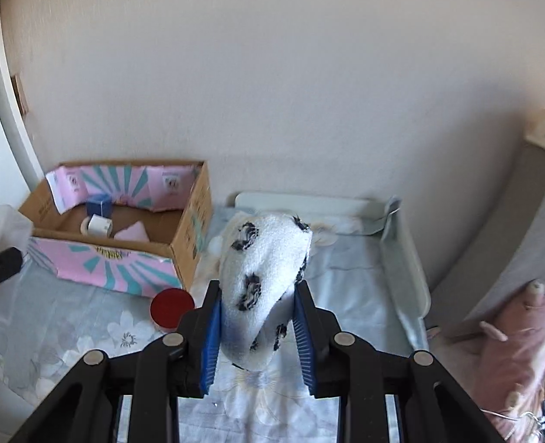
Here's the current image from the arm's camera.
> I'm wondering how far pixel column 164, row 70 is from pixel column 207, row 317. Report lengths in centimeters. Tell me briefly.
It comes to 32.9 centimeters.
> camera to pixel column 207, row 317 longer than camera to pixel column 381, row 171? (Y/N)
N
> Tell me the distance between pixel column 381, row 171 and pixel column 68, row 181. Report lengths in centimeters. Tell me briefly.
About 55.3 centimeters.
